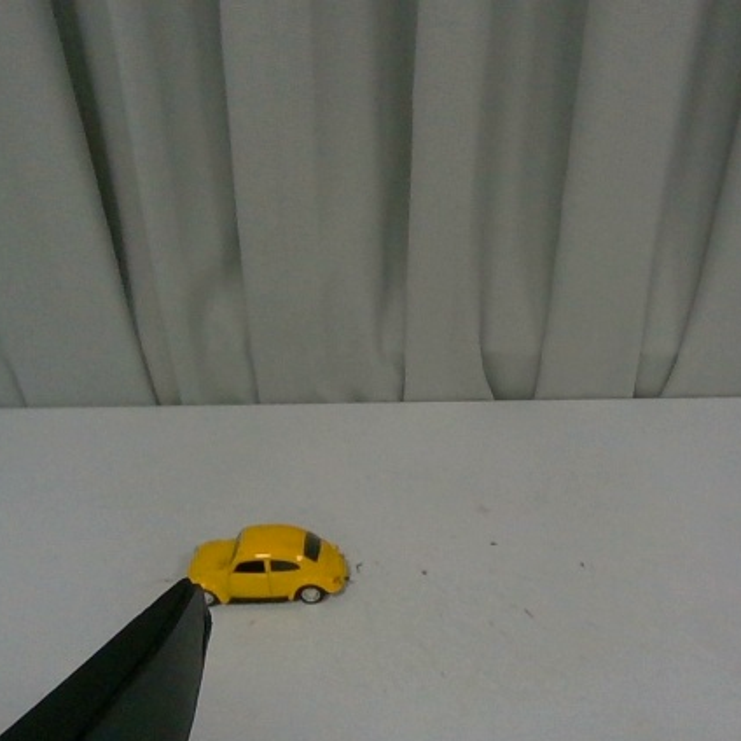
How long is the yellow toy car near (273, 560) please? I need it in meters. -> 0.096 m
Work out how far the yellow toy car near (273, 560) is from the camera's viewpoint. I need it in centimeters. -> 42.1 cm
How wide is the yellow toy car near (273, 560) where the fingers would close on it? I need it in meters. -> 0.048 m
